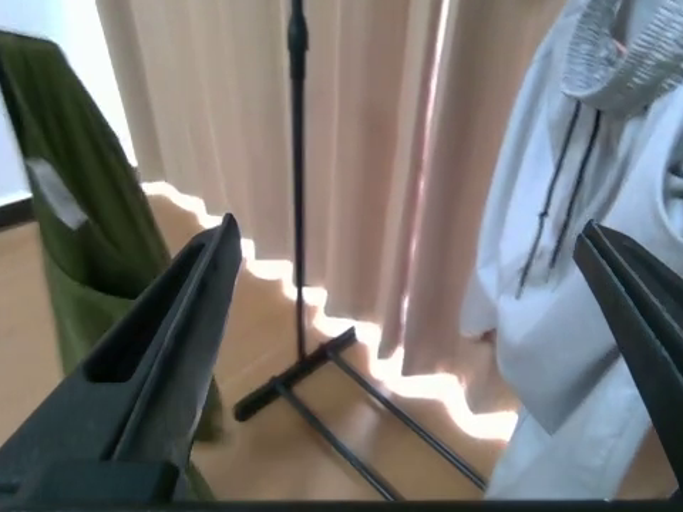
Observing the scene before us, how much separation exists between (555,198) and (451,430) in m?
0.782

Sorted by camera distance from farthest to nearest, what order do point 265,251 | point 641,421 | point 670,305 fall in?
point 265,251 > point 641,421 > point 670,305

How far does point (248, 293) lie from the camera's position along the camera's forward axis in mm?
1483

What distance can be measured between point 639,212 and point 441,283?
74.2cm

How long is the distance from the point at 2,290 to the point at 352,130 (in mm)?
1342

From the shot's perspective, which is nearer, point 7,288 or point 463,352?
point 463,352

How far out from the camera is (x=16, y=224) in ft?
6.211

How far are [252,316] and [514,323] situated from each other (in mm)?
1020

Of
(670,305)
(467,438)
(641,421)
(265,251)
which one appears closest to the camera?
(670,305)

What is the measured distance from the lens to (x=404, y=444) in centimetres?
105.5

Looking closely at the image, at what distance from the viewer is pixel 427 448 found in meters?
1.042

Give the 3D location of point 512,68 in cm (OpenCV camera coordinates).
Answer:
(26.6, -29.0, 69.1)

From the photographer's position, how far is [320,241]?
1.297m

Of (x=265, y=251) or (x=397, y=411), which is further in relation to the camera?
(x=265, y=251)

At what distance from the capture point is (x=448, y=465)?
1009 mm

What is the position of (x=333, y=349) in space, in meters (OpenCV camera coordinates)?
(-0.019, 0.258, 1.274)

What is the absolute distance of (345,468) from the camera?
39.89 inches

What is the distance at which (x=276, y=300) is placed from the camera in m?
1.451

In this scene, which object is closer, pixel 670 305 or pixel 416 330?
pixel 670 305

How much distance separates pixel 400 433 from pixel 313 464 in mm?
213

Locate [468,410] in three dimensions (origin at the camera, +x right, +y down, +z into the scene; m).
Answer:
(0.308, 0.373, 1.084)

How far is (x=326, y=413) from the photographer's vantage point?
1131 mm

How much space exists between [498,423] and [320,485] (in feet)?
1.395
